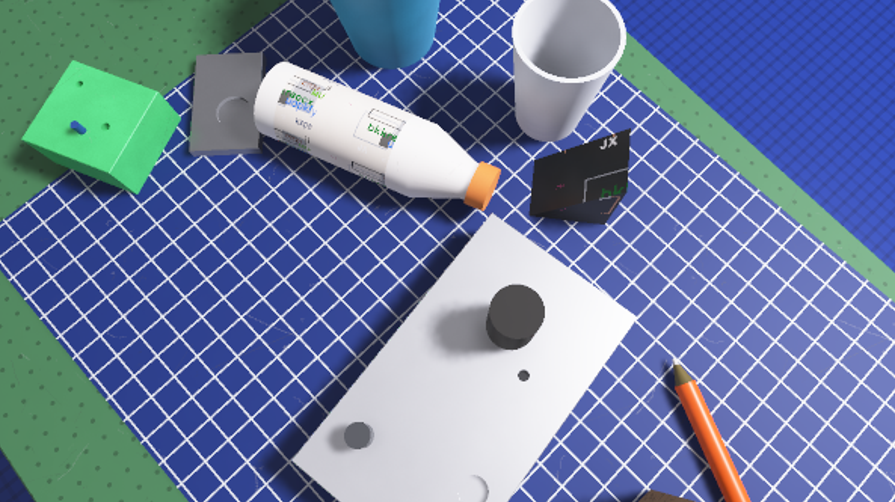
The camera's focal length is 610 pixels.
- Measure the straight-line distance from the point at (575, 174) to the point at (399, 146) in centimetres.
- 11.7 cm.
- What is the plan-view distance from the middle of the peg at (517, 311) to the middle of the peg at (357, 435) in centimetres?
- 10.8 cm.
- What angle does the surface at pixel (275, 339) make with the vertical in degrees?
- 90°.
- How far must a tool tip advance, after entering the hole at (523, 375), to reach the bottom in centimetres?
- 1.3 cm.
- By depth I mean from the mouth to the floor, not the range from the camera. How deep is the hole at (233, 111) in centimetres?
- 0.4 cm.
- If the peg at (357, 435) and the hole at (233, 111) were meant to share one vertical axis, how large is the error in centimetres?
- 24.7 cm.
